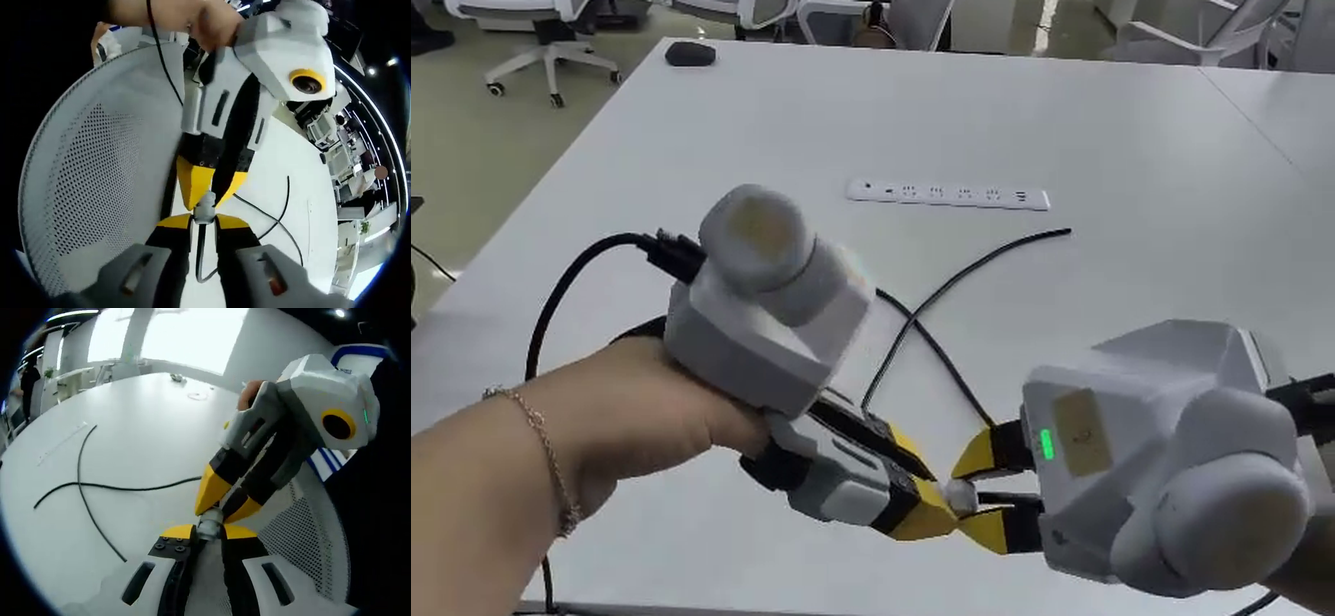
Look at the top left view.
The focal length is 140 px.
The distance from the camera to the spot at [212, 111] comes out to 8.1 cm.
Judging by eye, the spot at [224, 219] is 9.7 cm from the camera.
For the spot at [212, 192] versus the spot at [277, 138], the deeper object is the spot at [277, 138].
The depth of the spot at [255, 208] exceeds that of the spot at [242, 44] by 27.1 cm.
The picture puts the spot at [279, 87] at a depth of 8.7 cm.
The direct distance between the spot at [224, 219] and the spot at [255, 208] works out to 28.2 cm.
